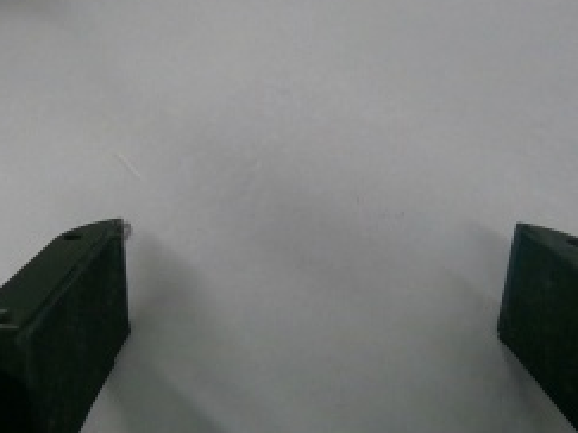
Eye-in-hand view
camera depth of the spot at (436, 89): 5.3 in.
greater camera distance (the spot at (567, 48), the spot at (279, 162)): The spot at (567, 48).
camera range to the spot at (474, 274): 4.3 in.
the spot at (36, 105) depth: 5.0 in.
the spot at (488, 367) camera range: 3.9 in.
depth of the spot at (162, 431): 3.6 in.
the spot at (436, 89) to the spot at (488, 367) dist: 2.8 in.
